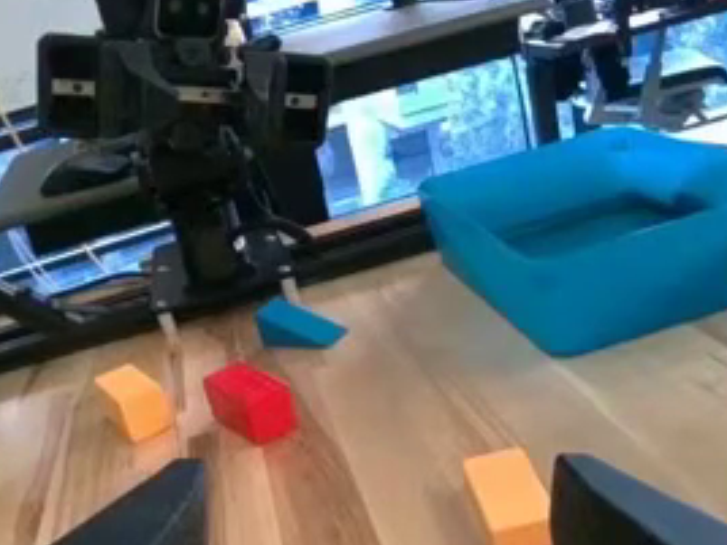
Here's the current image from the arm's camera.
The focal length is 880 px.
Prompt: Is the distance from the camera to the surface at (52, 256) smaller than the distance from the camera to the surface at (416, 229)? Answer yes or no.
Response: no

Prompt: ok so the surface at (191, 543) and the surface at (424, 66), which one is further away from the camera in this shot
Response: The surface at (424, 66).

Prompt: Camera distance of the surface at (267, 226)? Round it.
Response: It's roughly 78 centimeters from the lens.

Prompt: How much distance lies between the surface at (52, 256) and the surface at (424, 66), point to point? Round it.
Response: Around 52 centimeters, point to point.

Prompt: 27 centimeters — is the surface at (80, 429) closer than that to the camera? Answer yes or no.
Response: no

Prompt: Say whether the surface at (519, 44) is located less than 290 centimeters from the camera that shot this. Answer yes or no.
Response: yes

Prompt: dist the surface at (416, 229) to the surface at (191, 543)? Round it.
Response: Straight line: 72 centimeters.

